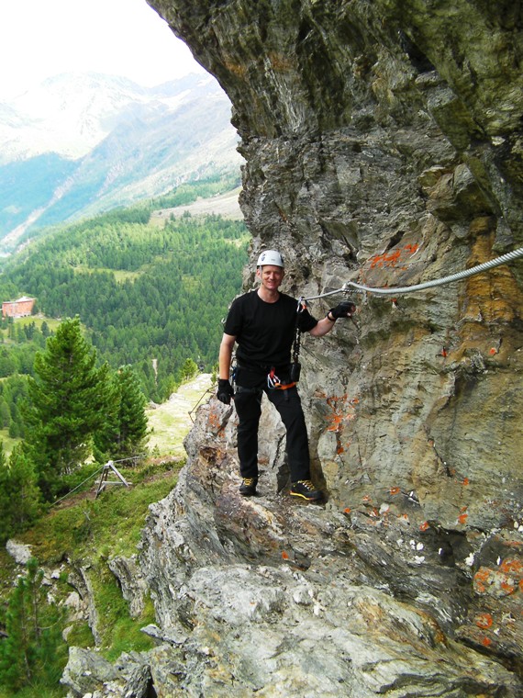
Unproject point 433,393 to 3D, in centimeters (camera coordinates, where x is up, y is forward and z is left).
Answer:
(-62, 712, -242)

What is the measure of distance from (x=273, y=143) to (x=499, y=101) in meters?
7.39

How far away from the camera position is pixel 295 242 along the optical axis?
38.9 feet

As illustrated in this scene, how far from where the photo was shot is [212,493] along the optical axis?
37.8 ft

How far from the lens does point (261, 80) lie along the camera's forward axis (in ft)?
34.0

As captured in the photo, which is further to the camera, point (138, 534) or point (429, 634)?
point (138, 534)

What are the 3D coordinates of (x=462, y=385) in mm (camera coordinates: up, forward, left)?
(-480, 6719, -2669)

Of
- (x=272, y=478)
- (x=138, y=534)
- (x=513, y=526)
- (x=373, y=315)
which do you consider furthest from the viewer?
(x=138, y=534)

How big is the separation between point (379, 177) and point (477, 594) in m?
6.87

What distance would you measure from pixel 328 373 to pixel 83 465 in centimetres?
2592

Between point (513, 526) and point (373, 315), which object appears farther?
point (373, 315)

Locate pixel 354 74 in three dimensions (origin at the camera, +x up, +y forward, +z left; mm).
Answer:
(4608, 8531, -1567)

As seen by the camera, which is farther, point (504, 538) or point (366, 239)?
point (366, 239)

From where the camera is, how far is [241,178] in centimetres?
1356

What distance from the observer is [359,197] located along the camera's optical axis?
9688 millimetres

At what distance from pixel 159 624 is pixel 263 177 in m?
11.6

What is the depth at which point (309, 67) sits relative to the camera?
9.29 m

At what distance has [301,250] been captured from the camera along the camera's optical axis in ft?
38.3

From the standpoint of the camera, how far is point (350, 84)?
890 cm

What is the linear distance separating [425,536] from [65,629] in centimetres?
1623

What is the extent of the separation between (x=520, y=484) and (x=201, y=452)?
7.80 meters

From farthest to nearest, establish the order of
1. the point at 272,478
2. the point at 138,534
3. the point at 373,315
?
the point at 138,534
the point at 272,478
the point at 373,315

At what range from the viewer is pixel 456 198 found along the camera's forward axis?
20.5 feet
